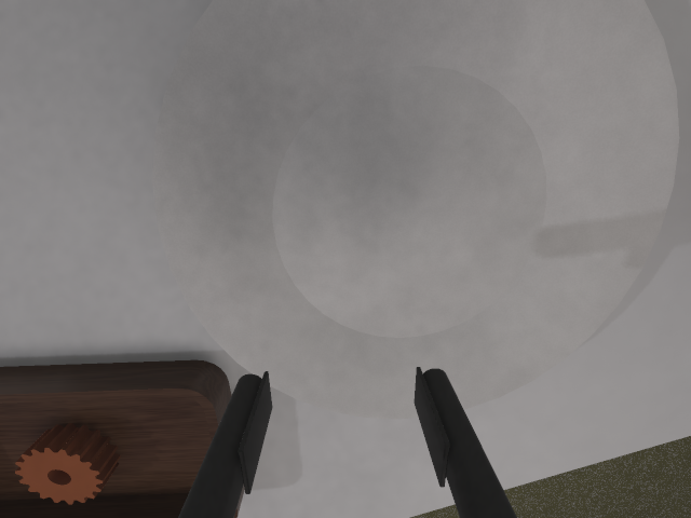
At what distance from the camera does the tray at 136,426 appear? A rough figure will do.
22 centimeters.
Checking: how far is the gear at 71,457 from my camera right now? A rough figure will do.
21 centimeters.
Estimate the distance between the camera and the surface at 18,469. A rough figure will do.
21 centimeters.
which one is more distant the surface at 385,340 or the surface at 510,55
The surface at 385,340.
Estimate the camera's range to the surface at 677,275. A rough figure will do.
19 centimeters.
